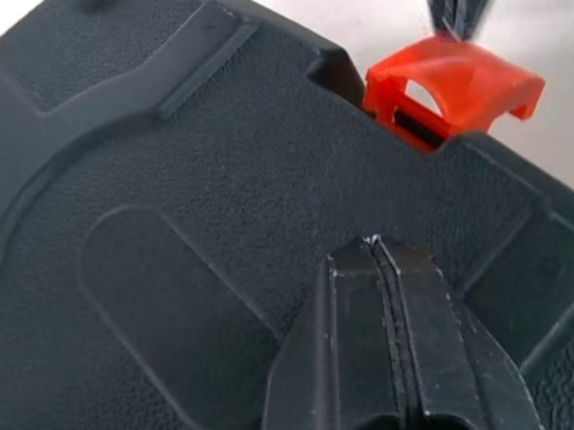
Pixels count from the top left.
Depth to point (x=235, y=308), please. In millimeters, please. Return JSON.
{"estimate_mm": 103}
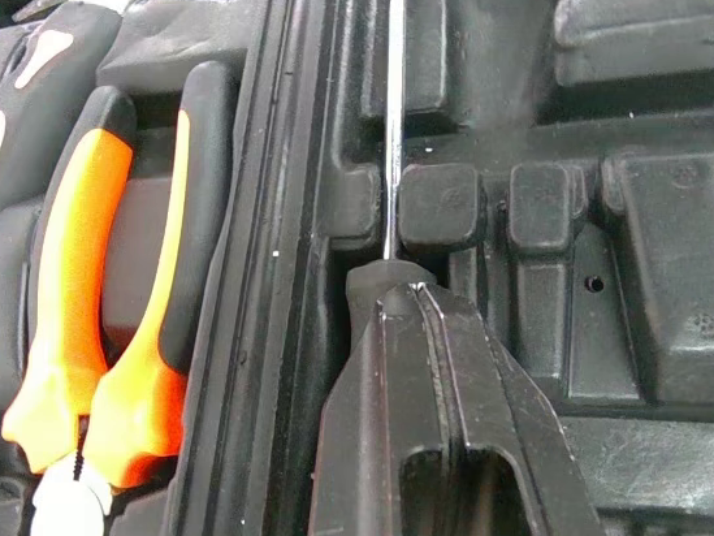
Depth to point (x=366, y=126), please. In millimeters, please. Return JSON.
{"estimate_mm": 130}
